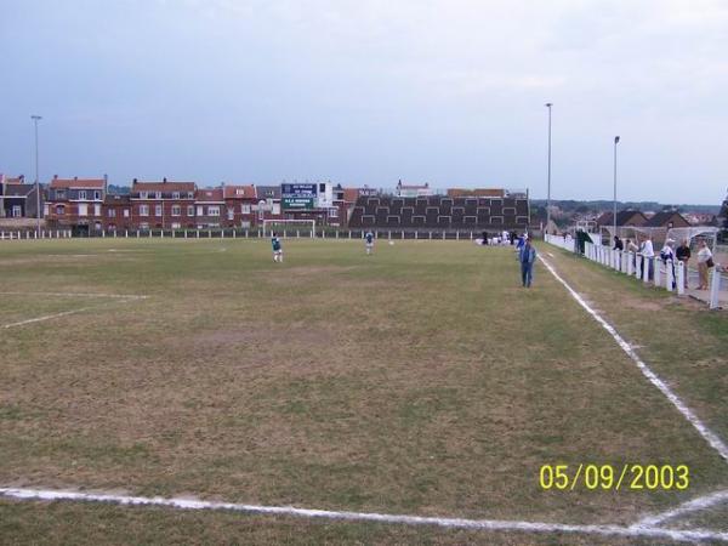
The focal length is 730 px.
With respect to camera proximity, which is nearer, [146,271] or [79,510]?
[79,510]

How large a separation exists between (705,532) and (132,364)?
8265 millimetres

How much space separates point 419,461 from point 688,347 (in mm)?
7493

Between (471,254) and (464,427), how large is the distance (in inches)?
1643

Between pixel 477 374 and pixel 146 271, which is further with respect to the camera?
pixel 146 271

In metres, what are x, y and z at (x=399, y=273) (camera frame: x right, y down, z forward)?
(1.48, 0.03, 30.02)

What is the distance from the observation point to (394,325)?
1477cm

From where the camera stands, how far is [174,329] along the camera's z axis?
14.3 metres

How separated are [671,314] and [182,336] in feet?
35.1

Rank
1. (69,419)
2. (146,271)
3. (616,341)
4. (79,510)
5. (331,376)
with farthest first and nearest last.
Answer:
1. (146,271)
2. (616,341)
3. (331,376)
4. (69,419)
5. (79,510)

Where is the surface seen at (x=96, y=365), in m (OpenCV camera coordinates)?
(-3.95, 1.37, 10.73)

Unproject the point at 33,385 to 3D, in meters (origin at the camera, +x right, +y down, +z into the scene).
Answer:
(-4.26, 1.45, 9.36)

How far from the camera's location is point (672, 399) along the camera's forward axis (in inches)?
337

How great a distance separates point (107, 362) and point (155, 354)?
2.76 feet

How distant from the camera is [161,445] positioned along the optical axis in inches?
272

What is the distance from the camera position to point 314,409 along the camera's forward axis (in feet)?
27.0

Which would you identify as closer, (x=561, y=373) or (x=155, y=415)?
(x=155, y=415)

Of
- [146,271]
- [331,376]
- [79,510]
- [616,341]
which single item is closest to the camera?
[79,510]

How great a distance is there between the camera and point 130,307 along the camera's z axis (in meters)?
17.9

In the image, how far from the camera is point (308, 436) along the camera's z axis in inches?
284

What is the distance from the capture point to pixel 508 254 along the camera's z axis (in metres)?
48.9

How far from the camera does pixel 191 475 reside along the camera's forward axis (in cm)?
608

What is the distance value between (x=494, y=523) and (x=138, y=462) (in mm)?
3191
